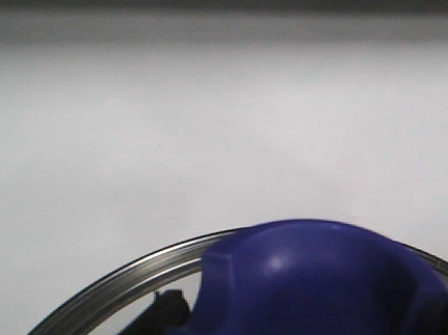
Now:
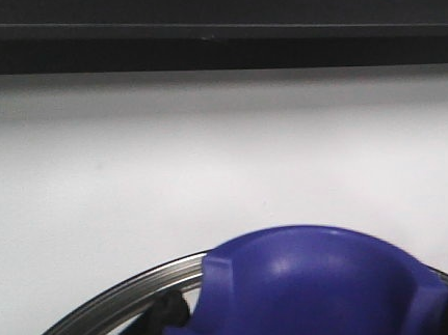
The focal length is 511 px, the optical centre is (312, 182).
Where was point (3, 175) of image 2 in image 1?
out of view
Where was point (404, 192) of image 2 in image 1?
[307, 133]
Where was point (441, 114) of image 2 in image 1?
[344, 53]
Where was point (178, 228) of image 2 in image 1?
[57, 170]
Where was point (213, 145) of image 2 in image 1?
[94, 77]
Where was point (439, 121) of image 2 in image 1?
[342, 61]
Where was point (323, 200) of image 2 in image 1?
[223, 141]
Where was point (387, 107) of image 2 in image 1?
[288, 43]
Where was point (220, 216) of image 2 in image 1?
[107, 157]
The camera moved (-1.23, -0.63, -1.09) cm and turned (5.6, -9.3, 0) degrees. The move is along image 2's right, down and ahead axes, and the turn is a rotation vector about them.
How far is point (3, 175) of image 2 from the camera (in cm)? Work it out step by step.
Same point in image 1: out of view, so can't triangulate
Depth by eye ≈ 29.8 cm
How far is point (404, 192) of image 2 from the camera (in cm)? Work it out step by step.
Same point in image 1: (307, 133)
Lens distortion: small
Without the rotation = (307, 133) rotated by (-5.6, 9.3, 0) degrees = (390, 183)
Shift in x = 390 - 404 = -14 px
Pixels from centre = 390 - 312 = 78 px
Depth = (focal length * move right - pixels from centre * move ahead) / shift = (511 * (-1.23) - 78 * (-1.09)) / (-14) = (-628.53 - (-85.02)) / (-14) = -543.51 / (-14) = 38.8 cm
